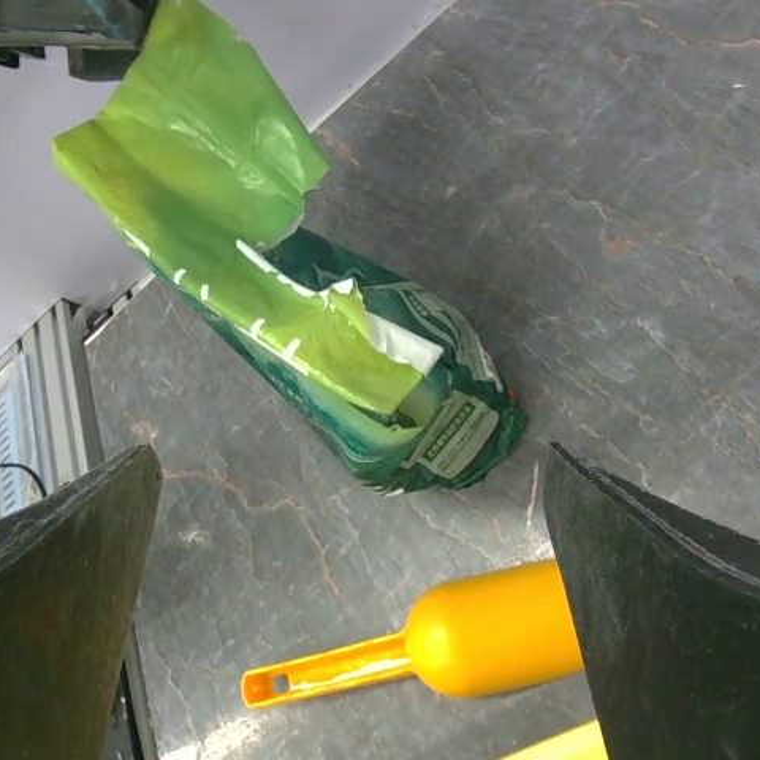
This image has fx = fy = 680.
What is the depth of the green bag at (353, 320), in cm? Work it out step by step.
Real size ≈ 27.3 cm
Opposite edges: (125, 76), (490, 467)
Size in the image = √((490 − 125)² + (467 − 76)²) = 535 px
Depth = focal length × real size / size in the image = 680 × 27.3 / 535 = 34.7 cm
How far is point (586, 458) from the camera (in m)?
0.368
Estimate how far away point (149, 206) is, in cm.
30.4
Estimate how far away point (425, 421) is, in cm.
25.5
